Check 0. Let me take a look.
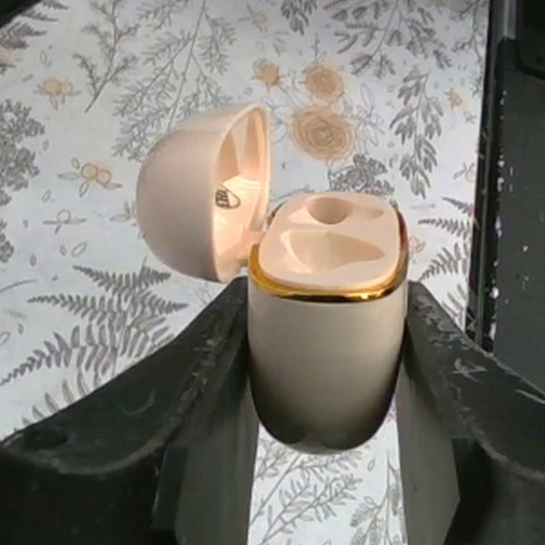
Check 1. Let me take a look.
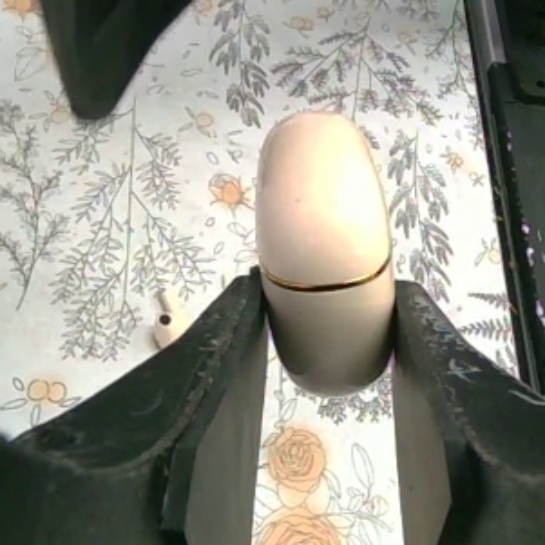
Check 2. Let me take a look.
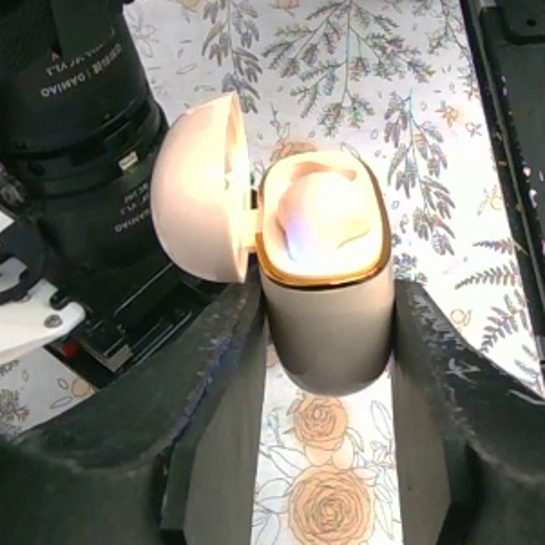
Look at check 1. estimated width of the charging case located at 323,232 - 0.9 inches.
